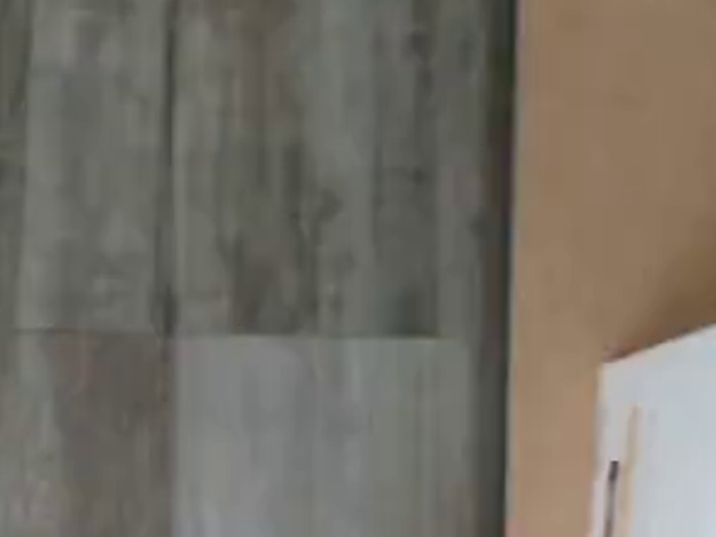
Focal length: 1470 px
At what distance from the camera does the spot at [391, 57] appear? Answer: It's about 0.482 m away.
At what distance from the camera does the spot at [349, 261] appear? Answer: It's about 0.474 m away.
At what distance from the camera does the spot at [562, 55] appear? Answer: It's about 0.407 m away.
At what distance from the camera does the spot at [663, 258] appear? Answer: It's about 0.400 m away.
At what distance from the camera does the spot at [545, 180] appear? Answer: It's about 0.403 m away.
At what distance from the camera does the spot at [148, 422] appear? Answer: It's about 0.467 m away.
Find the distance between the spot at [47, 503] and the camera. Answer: Approximately 0.464 m.
